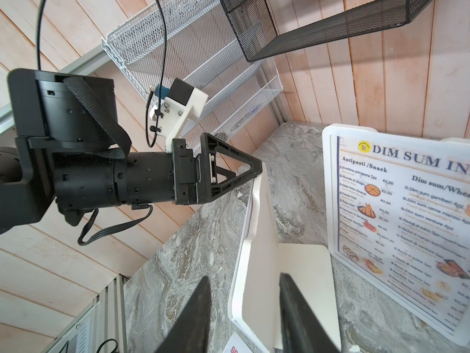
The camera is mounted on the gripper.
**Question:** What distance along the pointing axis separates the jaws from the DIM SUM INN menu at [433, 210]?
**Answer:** 8.6 cm

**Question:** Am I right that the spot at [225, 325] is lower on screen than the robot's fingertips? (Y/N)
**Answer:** Y

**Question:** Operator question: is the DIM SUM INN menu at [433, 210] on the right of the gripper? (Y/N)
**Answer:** Y

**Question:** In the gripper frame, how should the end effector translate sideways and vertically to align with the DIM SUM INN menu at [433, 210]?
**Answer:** 17.0 cm to the right / 2.0 cm down

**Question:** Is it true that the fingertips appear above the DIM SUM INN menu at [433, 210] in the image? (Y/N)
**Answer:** N

